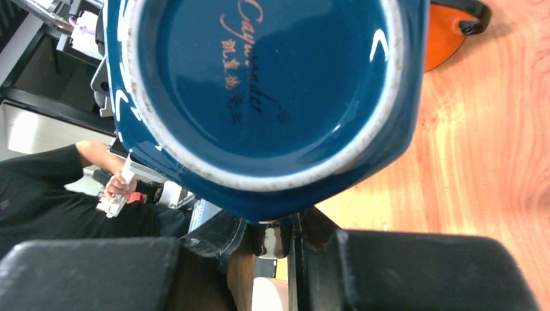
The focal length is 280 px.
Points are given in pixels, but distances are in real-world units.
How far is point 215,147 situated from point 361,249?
0.051 meters

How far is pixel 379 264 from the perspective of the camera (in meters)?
0.032

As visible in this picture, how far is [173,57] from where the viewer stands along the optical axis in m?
0.073

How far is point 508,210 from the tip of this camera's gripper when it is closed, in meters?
0.198

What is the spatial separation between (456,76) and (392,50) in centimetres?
27.1

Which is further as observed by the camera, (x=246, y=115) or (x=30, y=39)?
(x=30, y=39)

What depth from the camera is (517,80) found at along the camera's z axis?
0.233 metres

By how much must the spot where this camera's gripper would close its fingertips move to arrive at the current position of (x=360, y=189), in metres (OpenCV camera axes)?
(0.116, 0.027, 0.200)

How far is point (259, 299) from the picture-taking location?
26.4 cm

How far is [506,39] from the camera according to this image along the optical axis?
0.826 feet

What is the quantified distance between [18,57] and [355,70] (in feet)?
12.448

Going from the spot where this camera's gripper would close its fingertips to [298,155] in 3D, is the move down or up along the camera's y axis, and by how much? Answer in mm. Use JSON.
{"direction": "up", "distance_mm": 17}

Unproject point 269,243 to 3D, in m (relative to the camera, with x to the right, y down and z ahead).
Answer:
(-0.001, 0.033, 0.103)

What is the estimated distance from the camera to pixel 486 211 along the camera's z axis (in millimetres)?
223

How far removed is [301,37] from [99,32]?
1.255 feet

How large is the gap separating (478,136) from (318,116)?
24.1 centimetres

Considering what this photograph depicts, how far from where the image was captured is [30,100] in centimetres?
289.5

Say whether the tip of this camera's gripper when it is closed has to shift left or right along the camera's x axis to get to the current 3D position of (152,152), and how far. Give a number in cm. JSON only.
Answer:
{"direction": "left", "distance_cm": 2.8}

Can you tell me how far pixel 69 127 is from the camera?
2.978 meters

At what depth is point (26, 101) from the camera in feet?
9.412

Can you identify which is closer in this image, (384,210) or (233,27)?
(233,27)

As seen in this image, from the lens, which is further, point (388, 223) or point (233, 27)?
point (388, 223)

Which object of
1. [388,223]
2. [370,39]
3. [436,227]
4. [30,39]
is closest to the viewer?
[370,39]

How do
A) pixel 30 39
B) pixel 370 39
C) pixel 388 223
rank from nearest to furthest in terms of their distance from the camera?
pixel 370 39 → pixel 388 223 → pixel 30 39

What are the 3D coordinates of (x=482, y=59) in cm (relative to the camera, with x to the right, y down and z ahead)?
(20.2, -9.1, 26.5)

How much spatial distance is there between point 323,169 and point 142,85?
5.1cm

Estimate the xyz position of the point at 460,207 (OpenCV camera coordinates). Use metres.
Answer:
(0.164, 0.046, 0.240)
